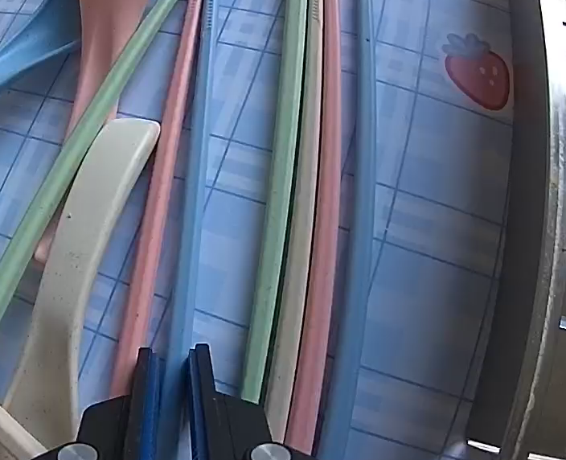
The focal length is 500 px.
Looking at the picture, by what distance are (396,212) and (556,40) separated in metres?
0.068

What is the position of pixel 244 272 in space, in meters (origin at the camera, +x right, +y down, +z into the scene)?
(-0.010, 0.012, 0.136)

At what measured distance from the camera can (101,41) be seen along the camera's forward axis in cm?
14.4

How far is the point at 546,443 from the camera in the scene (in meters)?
0.121

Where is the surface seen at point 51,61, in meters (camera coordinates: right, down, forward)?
(-0.076, -0.058, 0.148)

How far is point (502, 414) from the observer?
93 millimetres

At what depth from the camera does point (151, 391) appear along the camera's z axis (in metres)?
0.098

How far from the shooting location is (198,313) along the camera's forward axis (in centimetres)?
13.2

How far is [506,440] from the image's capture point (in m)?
0.085

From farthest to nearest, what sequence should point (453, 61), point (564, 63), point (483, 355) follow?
point (453, 61) → point (483, 355) → point (564, 63)

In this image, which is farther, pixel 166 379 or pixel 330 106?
pixel 330 106

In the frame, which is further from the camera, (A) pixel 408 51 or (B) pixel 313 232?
(A) pixel 408 51

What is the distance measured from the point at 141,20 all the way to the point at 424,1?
101 mm

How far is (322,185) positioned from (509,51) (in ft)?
0.297

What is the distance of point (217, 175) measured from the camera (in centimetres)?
14.4

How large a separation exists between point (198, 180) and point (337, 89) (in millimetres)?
50

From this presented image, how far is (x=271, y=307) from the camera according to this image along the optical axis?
0.129 m

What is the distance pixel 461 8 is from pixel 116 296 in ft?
0.509

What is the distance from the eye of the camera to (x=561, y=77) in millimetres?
108

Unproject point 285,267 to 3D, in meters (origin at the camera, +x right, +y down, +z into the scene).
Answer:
(0.001, 0.010, 0.134)

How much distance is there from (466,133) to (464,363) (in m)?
0.069

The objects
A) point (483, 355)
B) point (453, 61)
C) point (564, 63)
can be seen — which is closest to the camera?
point (564, 63)
